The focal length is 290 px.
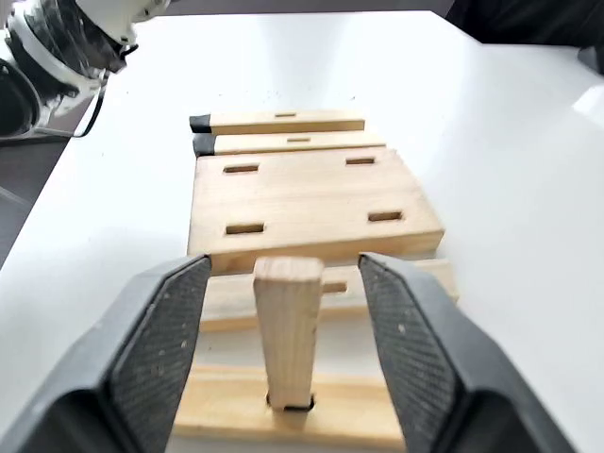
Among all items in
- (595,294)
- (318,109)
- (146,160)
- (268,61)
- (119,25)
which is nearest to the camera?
(119,25)

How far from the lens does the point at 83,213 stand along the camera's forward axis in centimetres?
30.6

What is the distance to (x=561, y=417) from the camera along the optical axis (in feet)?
0.658

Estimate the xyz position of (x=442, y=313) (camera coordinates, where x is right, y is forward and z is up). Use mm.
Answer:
(33, 63, -15)

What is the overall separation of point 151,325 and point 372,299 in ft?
0.209

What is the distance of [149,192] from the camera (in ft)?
1.080

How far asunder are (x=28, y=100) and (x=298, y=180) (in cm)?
23.3

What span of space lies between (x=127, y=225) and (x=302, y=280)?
0.881 ft

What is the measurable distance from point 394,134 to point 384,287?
0.403 m

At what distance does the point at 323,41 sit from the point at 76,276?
672mm

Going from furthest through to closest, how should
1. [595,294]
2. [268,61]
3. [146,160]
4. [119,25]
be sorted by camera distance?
[268,61]
[146,160]
[595,294]
[119,25]

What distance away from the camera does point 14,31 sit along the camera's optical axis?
199 mm

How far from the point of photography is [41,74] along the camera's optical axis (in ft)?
0.699

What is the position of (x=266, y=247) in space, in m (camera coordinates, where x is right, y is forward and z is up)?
(-0.023, 0.251, -0.003)

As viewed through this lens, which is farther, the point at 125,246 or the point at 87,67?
the point at 125,246

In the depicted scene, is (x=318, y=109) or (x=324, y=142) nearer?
(x=324, y=142)

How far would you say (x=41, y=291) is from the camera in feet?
0.815

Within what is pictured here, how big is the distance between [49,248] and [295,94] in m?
0.413

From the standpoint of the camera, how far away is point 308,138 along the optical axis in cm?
36.4

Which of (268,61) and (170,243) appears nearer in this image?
(170,243)

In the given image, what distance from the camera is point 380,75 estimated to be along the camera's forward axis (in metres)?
0.546

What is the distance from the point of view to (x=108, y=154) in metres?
0.371

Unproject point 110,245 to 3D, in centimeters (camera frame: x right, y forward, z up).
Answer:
(-17.7, 28.1, -0.2)
